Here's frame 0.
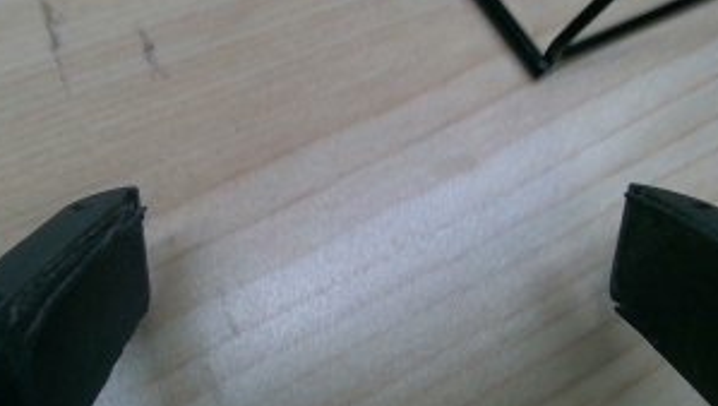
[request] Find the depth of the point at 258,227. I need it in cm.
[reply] 11.3 centimeters.
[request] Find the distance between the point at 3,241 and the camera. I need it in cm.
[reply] 10.7 centimeters.
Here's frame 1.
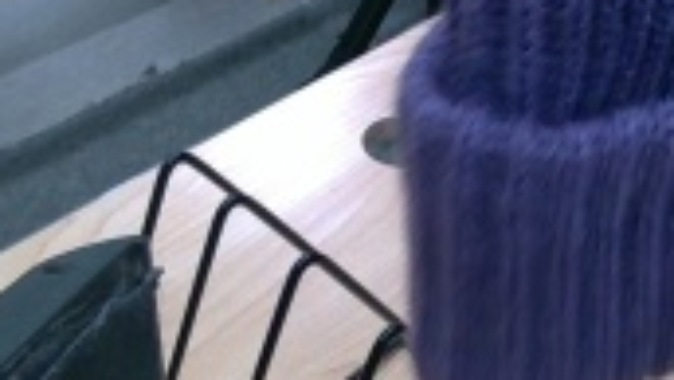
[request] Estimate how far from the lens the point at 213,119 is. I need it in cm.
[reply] 149.8 centimeters.
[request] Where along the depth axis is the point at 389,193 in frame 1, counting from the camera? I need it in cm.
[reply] 49.1 centimeters.
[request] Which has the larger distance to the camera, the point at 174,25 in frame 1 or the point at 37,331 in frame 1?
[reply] The point at 174,25 in frame 1.
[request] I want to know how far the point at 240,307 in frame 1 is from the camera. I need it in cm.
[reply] 43.7 centimeters.
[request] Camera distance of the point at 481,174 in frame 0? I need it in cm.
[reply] 12.1 centimeters.
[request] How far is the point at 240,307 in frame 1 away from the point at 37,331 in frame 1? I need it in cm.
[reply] 36.6 centimeters.
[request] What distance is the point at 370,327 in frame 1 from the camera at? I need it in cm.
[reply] 42.1 centimeters.
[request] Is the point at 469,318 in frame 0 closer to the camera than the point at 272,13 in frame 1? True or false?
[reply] True.
